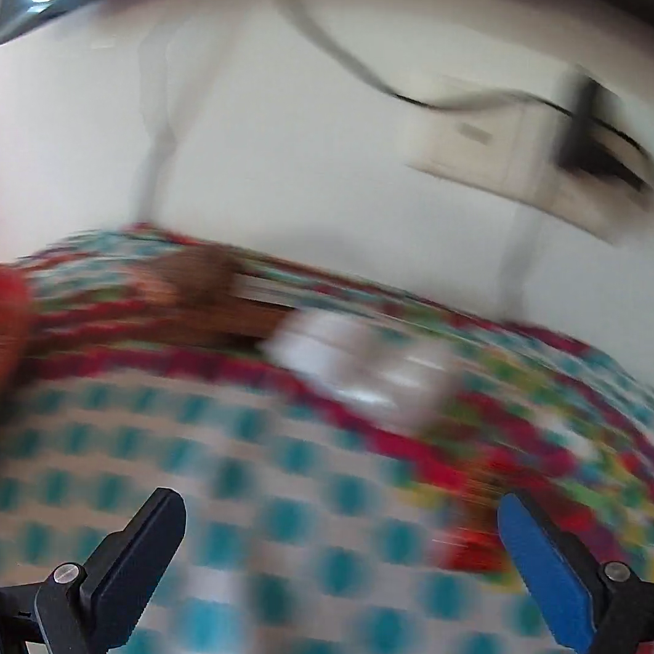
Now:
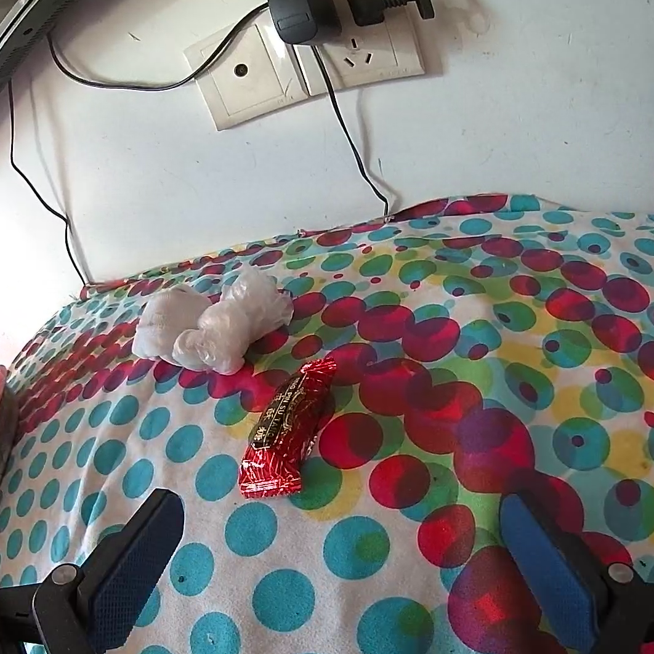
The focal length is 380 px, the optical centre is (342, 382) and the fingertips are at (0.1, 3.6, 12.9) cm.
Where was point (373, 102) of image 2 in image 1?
[558, 233]
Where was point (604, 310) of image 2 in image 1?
[650, 472]
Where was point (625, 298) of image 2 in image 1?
out of view
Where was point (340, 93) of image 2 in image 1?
[544, 214]
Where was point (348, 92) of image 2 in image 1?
[548, 215]
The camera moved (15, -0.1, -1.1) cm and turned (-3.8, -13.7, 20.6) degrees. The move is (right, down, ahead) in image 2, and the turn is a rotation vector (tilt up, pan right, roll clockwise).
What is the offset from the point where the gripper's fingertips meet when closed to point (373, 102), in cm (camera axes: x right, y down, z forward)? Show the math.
Match in image 1: (558, 233)
Lens distortion: too large to triangulate
Depth ≈ 21.9 cm
Right of the camera ≈ 2.2 cm
Down from the camera ≈ -20.3 cm
Offset = (right, down, depth) − fingertips = (2.2, -20.3, 21.9) − (0.1, 3.6, 12.9) = (2.1, -23.9, 9.0) cm
Between the fingers? no
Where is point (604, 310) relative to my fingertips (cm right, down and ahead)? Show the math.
Match in image 1: (650, 472)
Lens distortion: too large to triangulate
Depth ≈ 16.2 cm
Right of the camera ≈ 13.7 cm
Down from the camera ≈ -3.8 cm
Offset = (right, down, depth) − fingertips = (13.7, -3.8, 16.2) − (0.1, 3.6, 12.9) = (13.6, -7.4, 3.3) cm
Between the fingers? no
